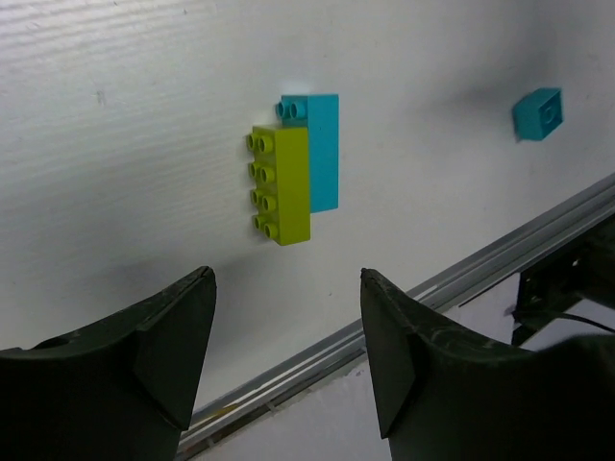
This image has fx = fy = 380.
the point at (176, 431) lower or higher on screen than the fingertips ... lower
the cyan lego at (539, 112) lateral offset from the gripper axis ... right 199 mm
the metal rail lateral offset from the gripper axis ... right 258 mm
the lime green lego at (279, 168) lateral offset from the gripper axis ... left 6 mm
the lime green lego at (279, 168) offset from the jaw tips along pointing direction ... 69 mm
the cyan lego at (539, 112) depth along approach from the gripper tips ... 189 mm
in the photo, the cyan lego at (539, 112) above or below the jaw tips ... above
